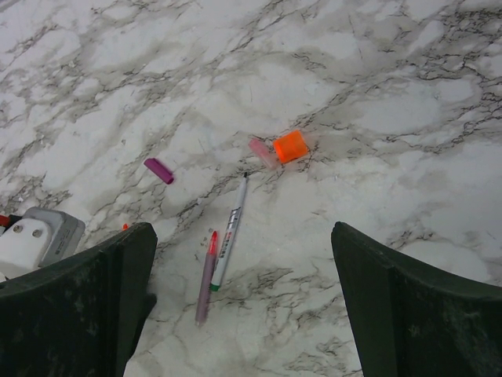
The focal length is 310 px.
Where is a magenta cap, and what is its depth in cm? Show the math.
Pixel: (158, 170)
Opposite edges: (146, 158), (173, 181)
Size in the image = sqrt((173 - 146)^2 + (181 - 158)^2) = 35 px
Actual size ≈ 4.5 cm
Distance from the camera = focal length * actual size / size in the image = 310 * 4.5 / 35 = 39.9 cm
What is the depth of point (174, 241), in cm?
36.5
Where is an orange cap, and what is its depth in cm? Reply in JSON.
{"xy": [290, 146], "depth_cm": 32.3}
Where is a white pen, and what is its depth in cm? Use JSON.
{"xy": [229, 232], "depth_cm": 33.8}
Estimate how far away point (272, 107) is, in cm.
34.7
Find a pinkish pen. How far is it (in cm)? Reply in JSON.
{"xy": [205, 278], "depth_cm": 34.2}
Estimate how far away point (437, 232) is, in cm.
29.2
